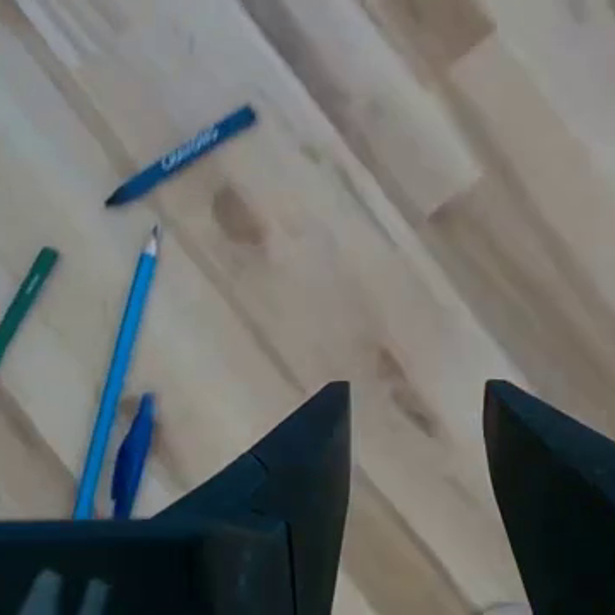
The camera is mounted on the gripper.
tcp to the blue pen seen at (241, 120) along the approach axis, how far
0.188 meters or so.
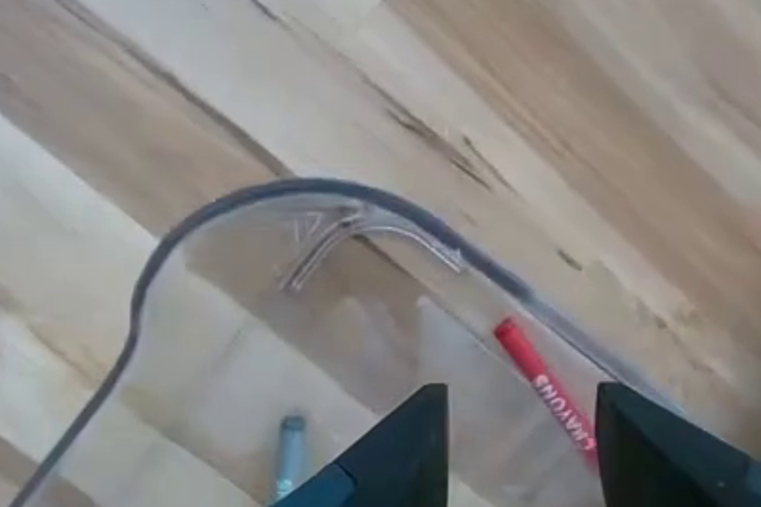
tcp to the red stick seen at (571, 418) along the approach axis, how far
0.095 meters or so.
